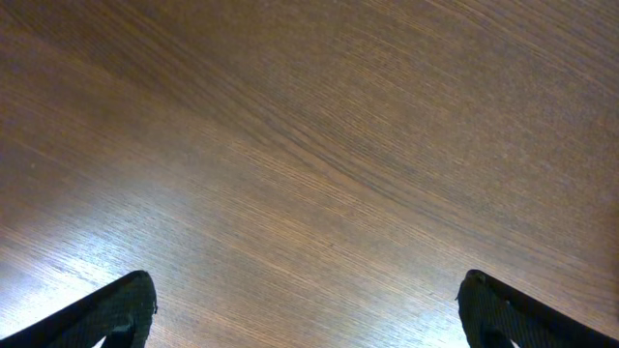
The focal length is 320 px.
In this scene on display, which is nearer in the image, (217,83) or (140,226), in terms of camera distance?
(217,83)

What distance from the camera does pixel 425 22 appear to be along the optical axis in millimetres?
262

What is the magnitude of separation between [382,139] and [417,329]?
7.40 inches

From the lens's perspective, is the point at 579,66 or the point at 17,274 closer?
the point at 579,66

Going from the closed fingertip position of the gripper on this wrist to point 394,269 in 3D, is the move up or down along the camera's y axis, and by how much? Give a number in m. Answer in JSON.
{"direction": "down", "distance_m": 0.055}

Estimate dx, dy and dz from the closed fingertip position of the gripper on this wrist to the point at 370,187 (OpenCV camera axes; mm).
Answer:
(55, -23, 189)

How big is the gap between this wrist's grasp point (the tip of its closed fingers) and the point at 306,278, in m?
0.214

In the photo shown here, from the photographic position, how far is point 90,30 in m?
0.268

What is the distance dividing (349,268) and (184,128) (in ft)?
0.652

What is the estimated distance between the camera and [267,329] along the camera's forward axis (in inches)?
12.12

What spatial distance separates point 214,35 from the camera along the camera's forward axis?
10.51 inches

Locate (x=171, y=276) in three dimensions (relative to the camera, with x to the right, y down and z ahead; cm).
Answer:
(-13.5, 9.8, 30.1)

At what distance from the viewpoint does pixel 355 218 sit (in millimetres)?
289

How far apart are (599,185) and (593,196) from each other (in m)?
0.011

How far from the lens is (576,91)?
0.267 m

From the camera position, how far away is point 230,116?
27.7 cm

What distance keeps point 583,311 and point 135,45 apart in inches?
18.89

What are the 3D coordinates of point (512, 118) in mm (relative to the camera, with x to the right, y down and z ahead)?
(175, -49, 272)

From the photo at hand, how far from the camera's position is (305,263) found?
29.6 centimetres

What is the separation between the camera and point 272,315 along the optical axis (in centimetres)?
30.6

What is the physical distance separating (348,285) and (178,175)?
0.189 metres

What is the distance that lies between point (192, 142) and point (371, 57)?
17.4 cm

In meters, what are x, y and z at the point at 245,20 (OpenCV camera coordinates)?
(-0.056, -0.131, 0.265)

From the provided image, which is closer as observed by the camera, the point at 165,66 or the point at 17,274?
the point at 165,66

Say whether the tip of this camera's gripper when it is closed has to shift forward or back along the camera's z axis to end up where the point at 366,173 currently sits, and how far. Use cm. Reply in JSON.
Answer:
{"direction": "forward", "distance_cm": 18.7}
